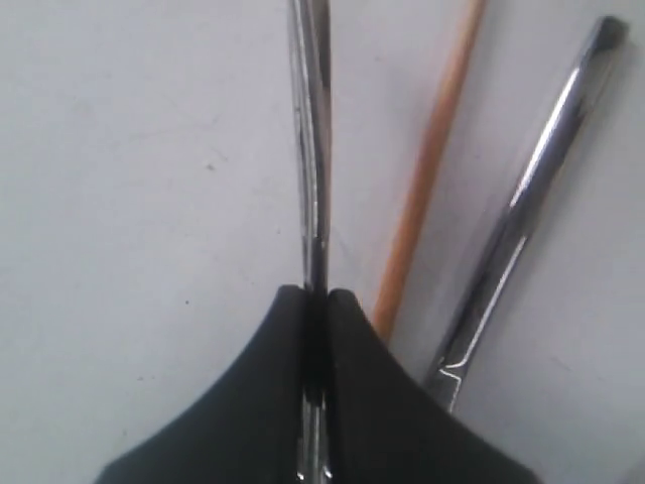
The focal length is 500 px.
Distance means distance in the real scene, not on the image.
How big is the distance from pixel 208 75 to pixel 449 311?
10.0 cm

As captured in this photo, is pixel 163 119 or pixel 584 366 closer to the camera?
pixel 163 119

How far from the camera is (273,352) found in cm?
8.8

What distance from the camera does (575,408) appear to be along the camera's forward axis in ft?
0.54

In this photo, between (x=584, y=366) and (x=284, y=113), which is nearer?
(x=284, y=113)

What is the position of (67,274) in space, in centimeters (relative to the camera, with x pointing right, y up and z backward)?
(-7.2, -1.5, -14.2)

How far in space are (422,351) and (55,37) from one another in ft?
0.45

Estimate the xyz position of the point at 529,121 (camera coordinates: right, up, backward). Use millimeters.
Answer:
(62, 30, -150)

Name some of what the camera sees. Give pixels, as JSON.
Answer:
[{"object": "steel utensil", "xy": [310, 151]}]

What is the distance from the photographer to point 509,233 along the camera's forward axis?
154 mm

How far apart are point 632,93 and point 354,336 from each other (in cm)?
12.1

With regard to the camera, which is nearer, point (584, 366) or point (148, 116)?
point (148, 116)

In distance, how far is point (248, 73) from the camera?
13.9 cm

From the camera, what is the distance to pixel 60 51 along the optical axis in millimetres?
133

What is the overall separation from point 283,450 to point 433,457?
0.02m

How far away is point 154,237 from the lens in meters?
0.14

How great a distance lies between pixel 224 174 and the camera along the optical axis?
143mm

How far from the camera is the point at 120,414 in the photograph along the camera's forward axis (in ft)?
0.49
